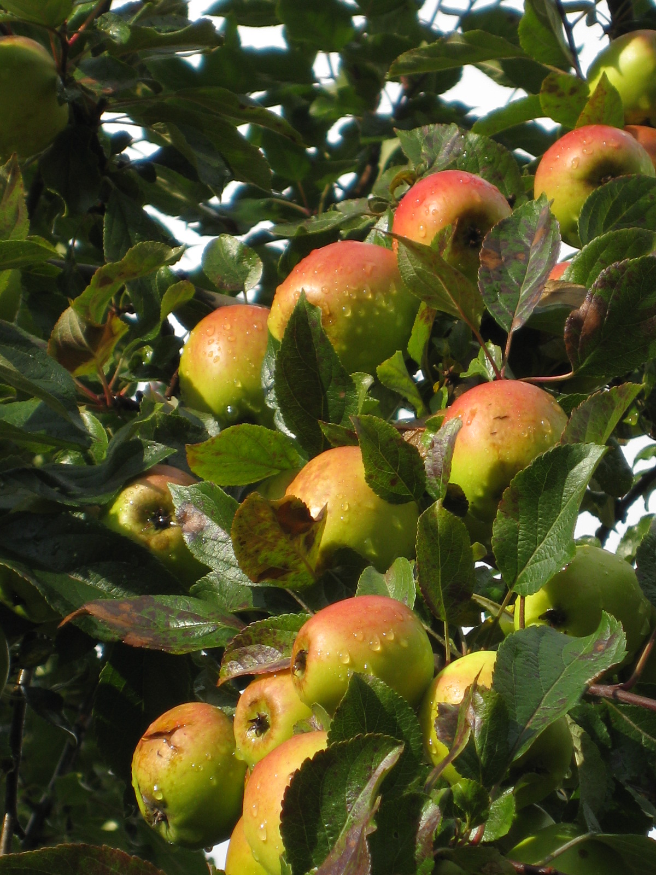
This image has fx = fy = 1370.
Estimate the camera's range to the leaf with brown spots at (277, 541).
~65.5 cm

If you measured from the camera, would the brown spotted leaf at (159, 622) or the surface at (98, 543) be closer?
the brown spotted leaf at (159, 622)

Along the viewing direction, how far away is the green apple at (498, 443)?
~67.4 cm

